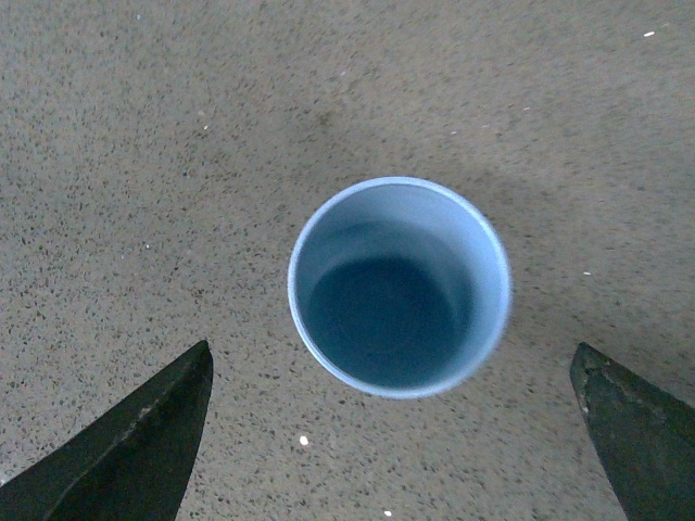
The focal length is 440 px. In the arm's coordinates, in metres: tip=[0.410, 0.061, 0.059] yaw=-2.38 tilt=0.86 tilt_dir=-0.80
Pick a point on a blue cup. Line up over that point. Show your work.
Blue cup: at (399, 279)
Going straight down, the gripper lands at: (374, 374)
Error right in the image ≈ 0.020 m
Error up in the image ≈ 0.063 m
Image right, in the arm's axes = (cos(yaw), sin(yaw)) = (cos(-2.38), sin(-2.38)) = (-0.724, -0.690)
Image up, in the arm's axes = (-sin(yaw), cos(yaw)) = (0.690, -0.724)
Move = error right * image right + error up * image up = 0.020 * (-0.724, -0.690) + 0.063 * (0.690, -0.724) = (0.029, -0.059) m
New position = tip + move = (0.410, 0.061) + (0.029, -0.059) = (0.439, 0.002) m
Length of the move = sqrt(0.029^2 + (-0.059)^2) = 0.066 m
Lined up to begin with (within 0.02 m)? 0.066 >= 0.02, so no
